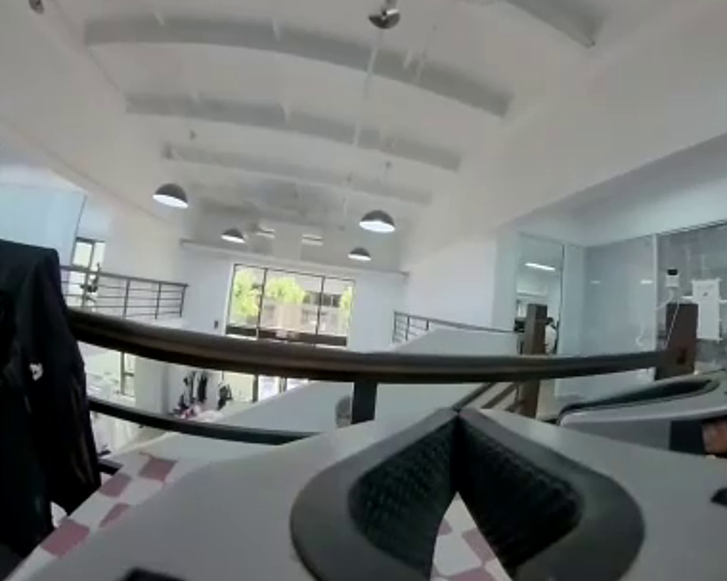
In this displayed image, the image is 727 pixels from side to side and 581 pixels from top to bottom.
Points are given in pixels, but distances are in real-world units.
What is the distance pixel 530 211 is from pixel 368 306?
426.3 centimetres

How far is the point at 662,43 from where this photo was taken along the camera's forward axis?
0.857m

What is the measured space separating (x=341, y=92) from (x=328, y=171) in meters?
1.956

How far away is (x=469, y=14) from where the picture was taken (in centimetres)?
179.5

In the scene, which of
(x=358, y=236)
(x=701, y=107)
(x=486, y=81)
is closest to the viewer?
(x=701, y=107)

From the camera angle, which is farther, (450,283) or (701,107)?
(450,283)

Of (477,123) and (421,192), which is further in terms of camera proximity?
(421,192)

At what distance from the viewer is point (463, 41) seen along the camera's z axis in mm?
2130

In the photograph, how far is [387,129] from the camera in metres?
3.863

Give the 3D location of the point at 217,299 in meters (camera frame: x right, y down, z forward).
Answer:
(-3.220, 0.205, 6.451)

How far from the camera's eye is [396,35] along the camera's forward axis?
2309 millimetres

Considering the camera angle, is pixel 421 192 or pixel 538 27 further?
pixel 421 192

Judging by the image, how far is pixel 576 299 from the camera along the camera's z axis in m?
3.533

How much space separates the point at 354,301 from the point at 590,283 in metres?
4.539

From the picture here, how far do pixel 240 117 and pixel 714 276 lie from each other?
21.362 ft

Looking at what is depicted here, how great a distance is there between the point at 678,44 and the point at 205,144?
247.11 inches

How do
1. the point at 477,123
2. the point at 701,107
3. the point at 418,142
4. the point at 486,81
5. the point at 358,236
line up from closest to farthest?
the point at 701,107 → the point at 486,81 → the point at 477,123 → the point at 418,142 → the point at 358,236

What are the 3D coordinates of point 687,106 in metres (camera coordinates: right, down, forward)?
(1.804, -1.122, 0.791)

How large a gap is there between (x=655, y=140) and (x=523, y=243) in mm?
2560

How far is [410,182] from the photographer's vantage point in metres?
5.048

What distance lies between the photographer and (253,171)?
5084 millimetres

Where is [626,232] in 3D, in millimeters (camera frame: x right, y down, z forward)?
(3397, -767, 2708)

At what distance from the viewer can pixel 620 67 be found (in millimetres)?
1259
